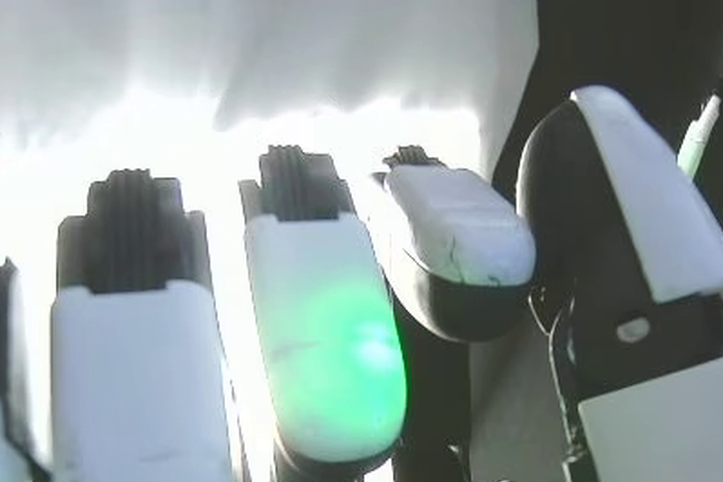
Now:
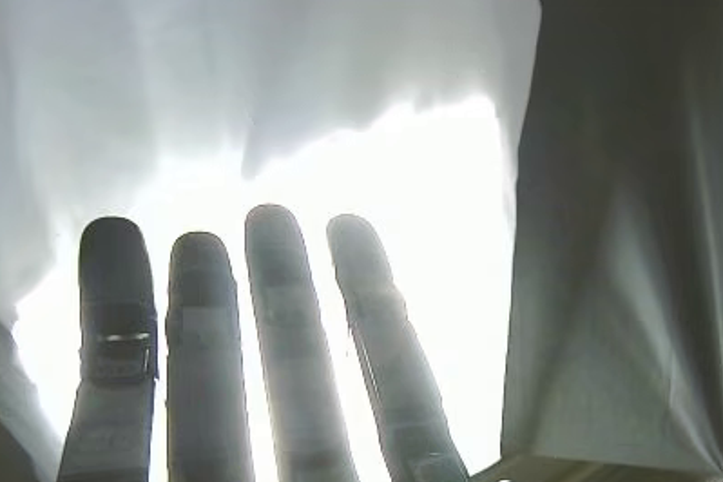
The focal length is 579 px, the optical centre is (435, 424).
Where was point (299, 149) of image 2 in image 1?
[279, 115]
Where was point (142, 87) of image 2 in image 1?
[125, 6]
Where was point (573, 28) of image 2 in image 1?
[564, 70]
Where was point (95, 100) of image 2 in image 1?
[70, 5]
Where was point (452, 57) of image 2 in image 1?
[446, 65]
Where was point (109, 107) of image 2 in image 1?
[85, 17]
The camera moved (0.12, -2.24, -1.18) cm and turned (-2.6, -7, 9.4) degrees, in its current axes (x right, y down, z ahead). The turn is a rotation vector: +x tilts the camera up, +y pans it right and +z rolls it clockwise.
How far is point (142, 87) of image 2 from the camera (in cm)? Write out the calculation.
Same point in image 1: (125, 6)
Lens distortion: too large to triangulate
Depth by eye ≈ 36.7 cm
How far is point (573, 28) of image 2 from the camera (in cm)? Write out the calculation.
Same point in image 1: (564, 70)
Lens distortion: too large to triangulate
Depth by eye ≈ 67.3 cm
